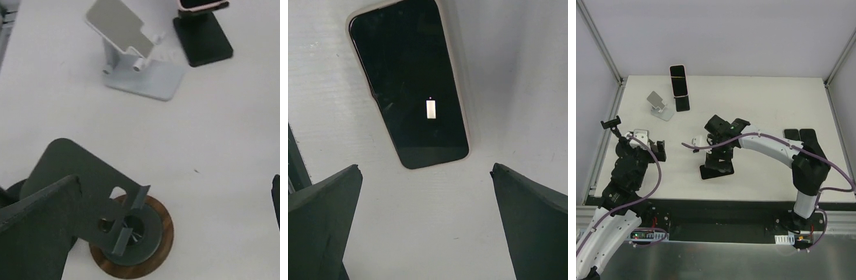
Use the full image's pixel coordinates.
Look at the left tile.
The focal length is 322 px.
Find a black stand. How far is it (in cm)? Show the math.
Location: (202, 37)
Edge pixels: (181, 45), (222, 28)
Size in the image = √((222 - 181)² + (45 - 28)²) = 44 px
Real size ≈ 7.2 cm
Distance from the camera = focal length · real size / size in the image = 322 · 7.2 / 44 = 52.7 cm
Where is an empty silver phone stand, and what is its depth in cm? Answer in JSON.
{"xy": [131, 46], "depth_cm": 40.8}
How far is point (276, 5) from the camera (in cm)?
54.0
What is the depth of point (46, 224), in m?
0.11
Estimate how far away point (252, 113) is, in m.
0.42
